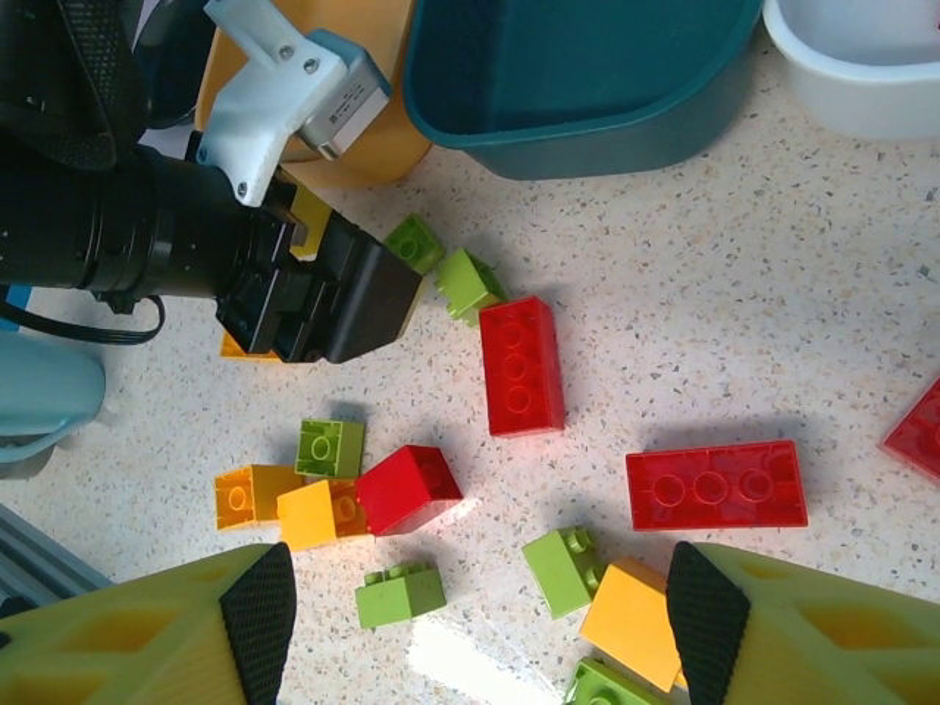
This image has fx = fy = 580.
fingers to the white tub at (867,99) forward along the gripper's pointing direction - 15 cm.
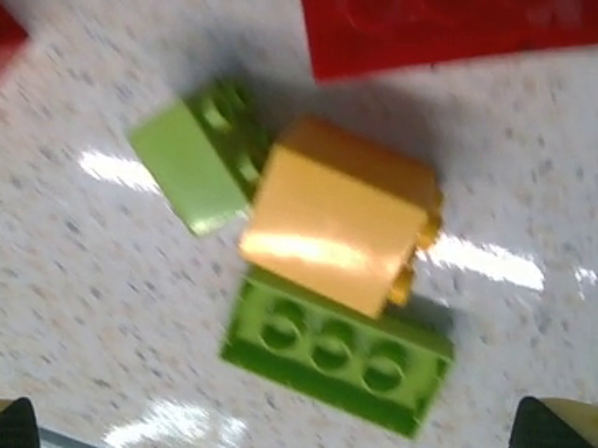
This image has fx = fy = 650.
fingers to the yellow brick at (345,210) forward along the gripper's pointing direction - 6 cm.
